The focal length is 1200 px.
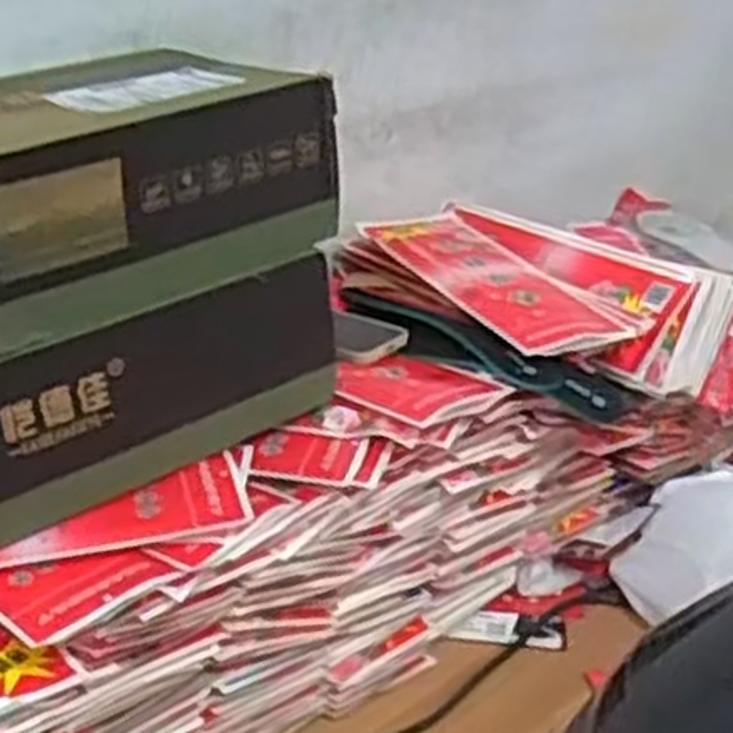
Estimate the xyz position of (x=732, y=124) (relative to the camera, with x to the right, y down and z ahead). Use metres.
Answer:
(0.525, -0.347, 1.762)

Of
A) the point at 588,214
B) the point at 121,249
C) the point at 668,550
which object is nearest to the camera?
the point at 121,249

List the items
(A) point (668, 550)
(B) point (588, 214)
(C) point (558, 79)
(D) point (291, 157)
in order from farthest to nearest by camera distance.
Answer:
1. (B) point (588, 214)
2. (C) point (558, 79)
3. (A) point (668, 550)
4. (D) point (291, 157)

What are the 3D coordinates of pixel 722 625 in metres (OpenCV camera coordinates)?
(0.088, 0.064, 0.300)

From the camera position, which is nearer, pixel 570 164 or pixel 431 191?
pixel 431 191

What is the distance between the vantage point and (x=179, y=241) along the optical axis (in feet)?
2.67

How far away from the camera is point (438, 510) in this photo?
3.267ft

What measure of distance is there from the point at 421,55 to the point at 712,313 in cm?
40.1

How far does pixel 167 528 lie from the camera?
81.7 centimetres

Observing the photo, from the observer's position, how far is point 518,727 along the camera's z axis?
955 mm

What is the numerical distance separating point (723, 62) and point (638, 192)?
0.24 metres

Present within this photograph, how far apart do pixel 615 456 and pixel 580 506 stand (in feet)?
0.22

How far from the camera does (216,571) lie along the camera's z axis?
0.81 metres

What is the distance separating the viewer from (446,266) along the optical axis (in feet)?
3.78

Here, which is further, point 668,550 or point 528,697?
point 668,550

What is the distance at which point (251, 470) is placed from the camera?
34.96 inches

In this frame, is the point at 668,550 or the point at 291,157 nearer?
the point at 291,157

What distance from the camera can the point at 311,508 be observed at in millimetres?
880

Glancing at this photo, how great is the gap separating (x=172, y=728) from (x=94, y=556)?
14.0 centimetres

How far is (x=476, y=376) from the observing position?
1018mm

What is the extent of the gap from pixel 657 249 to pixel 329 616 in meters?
0.78

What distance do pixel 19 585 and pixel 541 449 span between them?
0.49 meters

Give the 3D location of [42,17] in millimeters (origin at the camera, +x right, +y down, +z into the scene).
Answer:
(-252, -271, 934)
